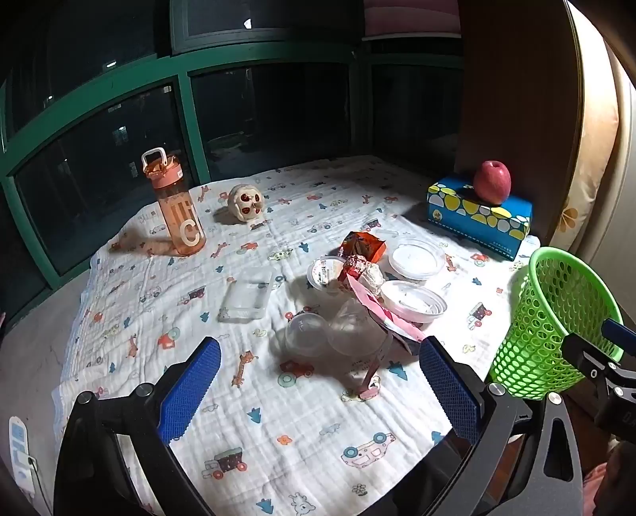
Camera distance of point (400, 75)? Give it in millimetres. Roughly 610 millimetres.
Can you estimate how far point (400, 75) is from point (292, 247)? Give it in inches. roughly 28.7 inches
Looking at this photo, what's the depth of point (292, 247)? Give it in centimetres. Approximately 46.6 centimetres.
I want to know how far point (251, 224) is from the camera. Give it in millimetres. Maybe 547 millimetres.
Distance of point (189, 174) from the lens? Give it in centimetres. Looks like 58.5 centimetres.
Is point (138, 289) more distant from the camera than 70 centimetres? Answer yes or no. No
